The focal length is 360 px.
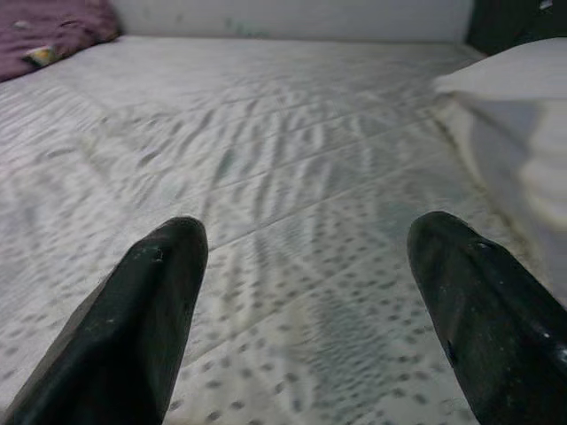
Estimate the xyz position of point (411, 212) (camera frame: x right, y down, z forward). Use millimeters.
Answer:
(151, 0, 435)

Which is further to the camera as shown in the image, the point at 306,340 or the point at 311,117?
the point at 311,117

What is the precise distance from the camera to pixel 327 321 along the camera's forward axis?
0.974 feet

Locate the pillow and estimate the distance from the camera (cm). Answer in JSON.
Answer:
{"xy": [523, 115], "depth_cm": 39.8}

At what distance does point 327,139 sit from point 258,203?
0.719 feet

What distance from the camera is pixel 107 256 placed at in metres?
0.362

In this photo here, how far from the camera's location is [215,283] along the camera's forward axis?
33.0 centimetres

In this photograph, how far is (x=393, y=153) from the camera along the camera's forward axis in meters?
0.563

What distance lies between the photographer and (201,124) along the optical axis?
25.51 inches

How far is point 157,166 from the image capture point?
51.7 cm

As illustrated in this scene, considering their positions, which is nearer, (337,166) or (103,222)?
(103,222)

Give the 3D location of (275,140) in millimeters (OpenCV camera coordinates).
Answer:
(-17, -118, 593)

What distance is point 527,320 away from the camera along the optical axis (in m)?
0.058

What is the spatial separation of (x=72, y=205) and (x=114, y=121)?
0.275 metres

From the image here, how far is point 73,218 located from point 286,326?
0.285 m

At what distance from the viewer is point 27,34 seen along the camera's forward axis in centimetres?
111.5

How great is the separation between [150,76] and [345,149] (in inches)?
23.24

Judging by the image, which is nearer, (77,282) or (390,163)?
(77,282)
